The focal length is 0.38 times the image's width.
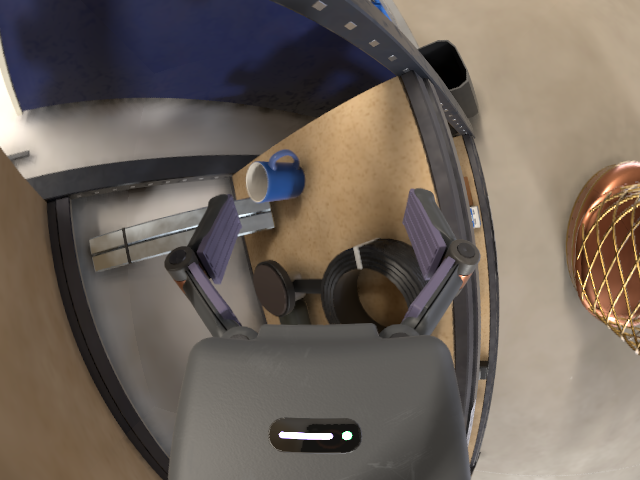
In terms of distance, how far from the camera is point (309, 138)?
459 millimetres

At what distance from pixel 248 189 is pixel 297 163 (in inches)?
4.34

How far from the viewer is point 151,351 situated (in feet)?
1.618

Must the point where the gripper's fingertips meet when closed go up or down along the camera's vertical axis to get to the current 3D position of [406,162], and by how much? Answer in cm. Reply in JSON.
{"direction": "up", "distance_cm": 9.8}

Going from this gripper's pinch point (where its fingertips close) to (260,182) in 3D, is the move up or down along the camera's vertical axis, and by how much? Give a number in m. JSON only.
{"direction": "up", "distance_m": 0.101}

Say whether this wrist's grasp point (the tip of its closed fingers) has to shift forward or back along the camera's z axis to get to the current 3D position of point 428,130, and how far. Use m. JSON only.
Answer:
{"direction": "forward", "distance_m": 0.171}

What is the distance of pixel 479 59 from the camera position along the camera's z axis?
0.653 metres

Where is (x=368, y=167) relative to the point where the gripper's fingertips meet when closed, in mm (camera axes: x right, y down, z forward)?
(79, -101, 252)

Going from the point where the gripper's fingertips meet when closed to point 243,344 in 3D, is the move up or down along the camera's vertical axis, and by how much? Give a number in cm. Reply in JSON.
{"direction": "down", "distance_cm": 4.5}

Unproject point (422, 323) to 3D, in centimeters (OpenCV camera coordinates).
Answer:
(3.5, 2.9, 7.6)

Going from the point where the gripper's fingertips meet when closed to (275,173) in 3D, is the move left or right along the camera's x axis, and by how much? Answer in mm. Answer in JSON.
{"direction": "left", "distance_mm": 81}

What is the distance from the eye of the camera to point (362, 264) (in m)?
0.350

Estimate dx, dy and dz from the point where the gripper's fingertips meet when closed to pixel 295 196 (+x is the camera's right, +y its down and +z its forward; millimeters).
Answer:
(-51, -71, 363)

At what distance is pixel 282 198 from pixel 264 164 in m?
0.080

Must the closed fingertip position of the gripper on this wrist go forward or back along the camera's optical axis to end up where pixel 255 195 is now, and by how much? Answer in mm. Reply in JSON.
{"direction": "forward", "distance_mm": 340}

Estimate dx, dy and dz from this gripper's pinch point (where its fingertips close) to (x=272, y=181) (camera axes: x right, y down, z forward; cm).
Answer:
(-8.5, -8.5, 28.9)

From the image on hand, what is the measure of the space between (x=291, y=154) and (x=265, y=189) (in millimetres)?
107

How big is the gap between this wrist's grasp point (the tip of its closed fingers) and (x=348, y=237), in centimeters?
31.5

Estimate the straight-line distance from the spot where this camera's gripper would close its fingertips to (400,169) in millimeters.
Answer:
263

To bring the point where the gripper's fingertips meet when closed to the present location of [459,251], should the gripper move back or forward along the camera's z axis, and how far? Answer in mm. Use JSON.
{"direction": "back", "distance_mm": 46}
